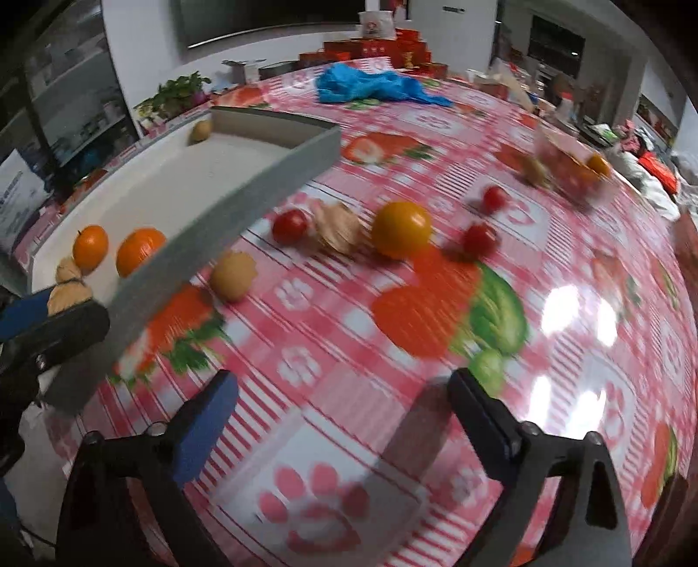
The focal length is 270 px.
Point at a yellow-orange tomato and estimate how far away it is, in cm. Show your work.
Location: (401, 231)
Opposite edges: (372, 223), (429, 237)
Span in the image = √((429 − 372)² + (237 − 223)²) = 59 px
Actual span ≈ 3.1 cm
Distance from the camera = focal length × actual span / span in the image = 270 × 3.1 / 59 = 14.2 cm
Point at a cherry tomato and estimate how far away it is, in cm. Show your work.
Location: (289, 227)
Opposite edges: (276, 240), (304, 212)
Span in the image = √((304 − 276)² + (240 − 212)²) = 40 px
Actual span ≈ 2.3 cm
Distance from the camera = focal length × actual span / span in the image = 270 × 2.3 / 40 = 15.5 cm
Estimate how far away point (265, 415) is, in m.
0.108
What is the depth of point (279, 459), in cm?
9.7
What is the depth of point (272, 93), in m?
0.316
